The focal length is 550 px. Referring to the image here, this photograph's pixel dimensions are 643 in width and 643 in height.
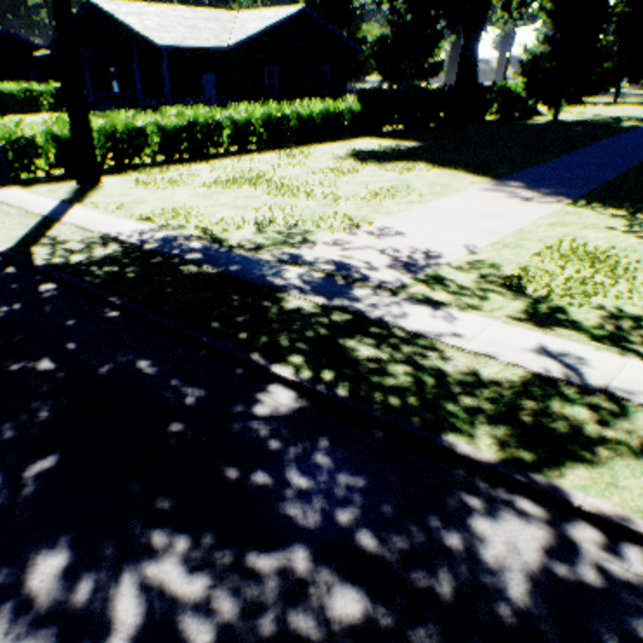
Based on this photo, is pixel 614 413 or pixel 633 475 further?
pixel 614 413

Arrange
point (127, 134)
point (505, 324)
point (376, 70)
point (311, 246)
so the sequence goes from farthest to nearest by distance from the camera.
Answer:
point (376, 70) → point (127, 134) → point (311, 246) → point (505, 324)

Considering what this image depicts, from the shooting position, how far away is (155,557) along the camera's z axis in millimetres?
4191

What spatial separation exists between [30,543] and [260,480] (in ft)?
6.51

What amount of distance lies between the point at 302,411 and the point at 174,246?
22.0 feet

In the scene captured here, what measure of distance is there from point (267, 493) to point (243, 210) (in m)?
11.4

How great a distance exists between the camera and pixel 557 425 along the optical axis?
5868 millimetres

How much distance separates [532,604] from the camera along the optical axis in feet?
13.0

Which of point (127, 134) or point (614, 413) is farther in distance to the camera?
point (127, 134)

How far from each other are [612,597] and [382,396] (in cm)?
293

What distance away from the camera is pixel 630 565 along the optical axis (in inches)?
170

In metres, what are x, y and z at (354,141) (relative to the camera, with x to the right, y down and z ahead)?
(1.67, -9.55, 30.42)

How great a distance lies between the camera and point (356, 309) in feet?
28.5

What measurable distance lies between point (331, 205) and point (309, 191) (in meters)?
2.09

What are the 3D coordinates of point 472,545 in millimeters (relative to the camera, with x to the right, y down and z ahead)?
(1210, 1815, 4451)

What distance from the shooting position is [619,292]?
9.73 metres

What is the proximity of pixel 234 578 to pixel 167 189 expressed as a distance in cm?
1570

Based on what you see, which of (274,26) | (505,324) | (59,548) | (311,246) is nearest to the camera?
(59,548)

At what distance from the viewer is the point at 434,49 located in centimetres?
6596

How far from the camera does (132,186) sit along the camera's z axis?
18331 millimetres

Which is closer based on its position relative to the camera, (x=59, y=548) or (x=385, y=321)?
(x=59, y=548)

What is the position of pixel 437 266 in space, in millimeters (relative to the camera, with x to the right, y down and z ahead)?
(2229, -1052, 11012)

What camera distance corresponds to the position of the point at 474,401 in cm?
627
